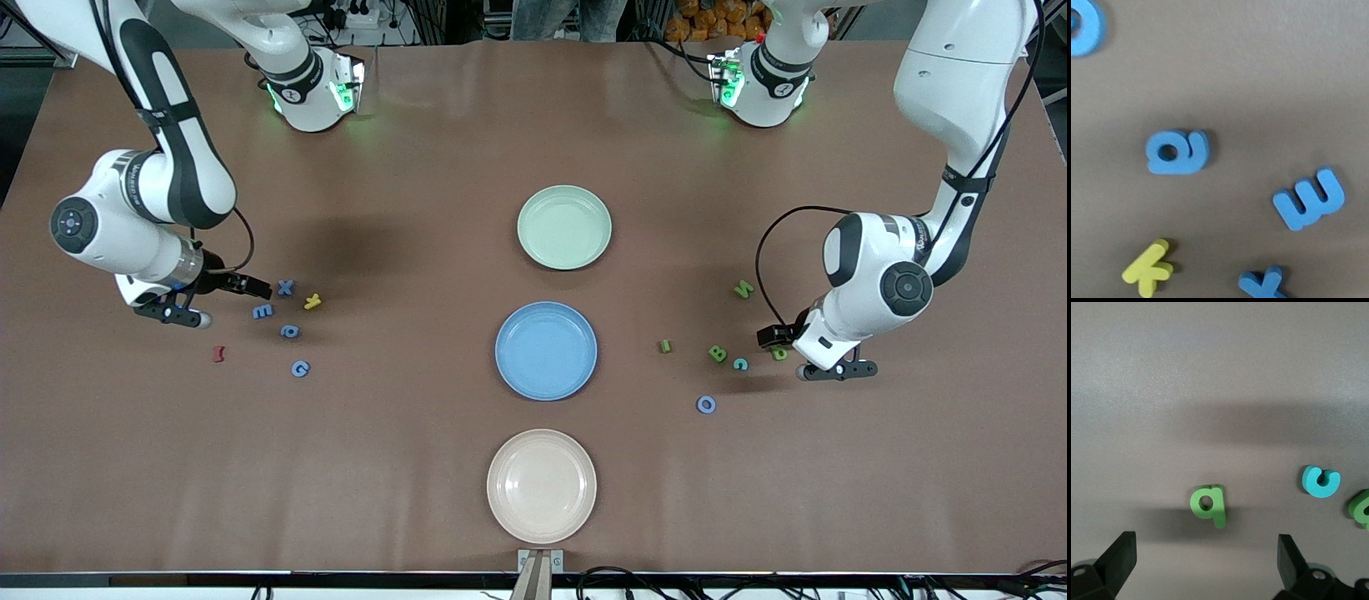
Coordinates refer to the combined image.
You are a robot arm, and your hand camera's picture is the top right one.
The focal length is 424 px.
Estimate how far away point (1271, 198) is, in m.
0.242
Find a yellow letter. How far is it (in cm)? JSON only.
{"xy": [1149, 267], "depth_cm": 25.0}
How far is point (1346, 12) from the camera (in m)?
0.213
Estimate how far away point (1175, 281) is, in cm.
25.9
